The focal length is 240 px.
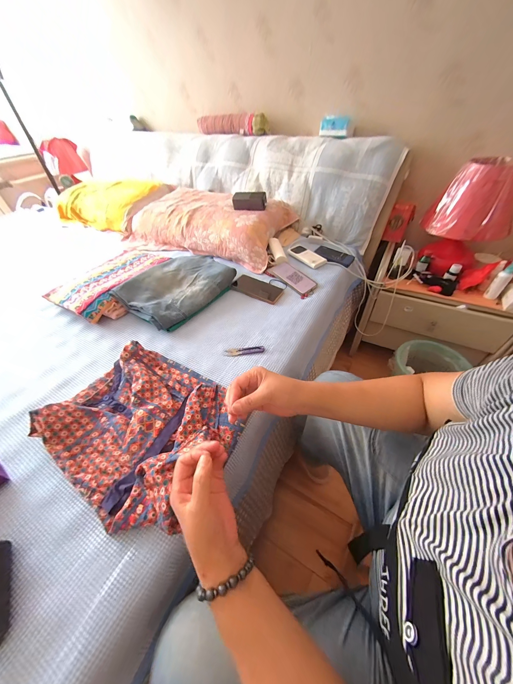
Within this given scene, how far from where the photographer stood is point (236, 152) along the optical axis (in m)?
1.08

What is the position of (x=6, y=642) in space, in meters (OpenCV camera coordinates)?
(-0.304, 0.365, 0.288)

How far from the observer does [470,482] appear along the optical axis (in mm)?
229

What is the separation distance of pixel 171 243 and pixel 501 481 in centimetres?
111.9

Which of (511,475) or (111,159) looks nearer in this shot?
(511,475)

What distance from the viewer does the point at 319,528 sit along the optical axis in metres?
0.73

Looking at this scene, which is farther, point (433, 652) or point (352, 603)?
point (352, 603)

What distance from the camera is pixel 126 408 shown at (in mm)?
501

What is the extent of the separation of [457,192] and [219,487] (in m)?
1.08

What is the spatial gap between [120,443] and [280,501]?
58.3 centimetres

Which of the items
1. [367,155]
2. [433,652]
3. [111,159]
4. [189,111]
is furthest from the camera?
[111,159]

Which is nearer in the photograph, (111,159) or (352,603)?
(352,603)

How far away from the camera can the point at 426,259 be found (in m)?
0.93

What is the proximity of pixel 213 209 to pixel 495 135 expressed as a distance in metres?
1.03

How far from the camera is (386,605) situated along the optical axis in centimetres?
23.3

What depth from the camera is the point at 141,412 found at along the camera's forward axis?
46.4 centimetres

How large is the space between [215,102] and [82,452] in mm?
1572

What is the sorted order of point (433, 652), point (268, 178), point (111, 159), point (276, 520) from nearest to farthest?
point (433, 652), point (276, 520), point (268, 178), point (111, 159)

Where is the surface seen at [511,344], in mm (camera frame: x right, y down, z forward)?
(893, 8, 828)

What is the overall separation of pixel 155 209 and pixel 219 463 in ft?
3.60

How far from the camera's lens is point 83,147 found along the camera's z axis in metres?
1.82

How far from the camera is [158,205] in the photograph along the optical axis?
1040 mm

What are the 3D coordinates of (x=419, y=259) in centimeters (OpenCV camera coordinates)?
(63.9, -32.4, 92.7)
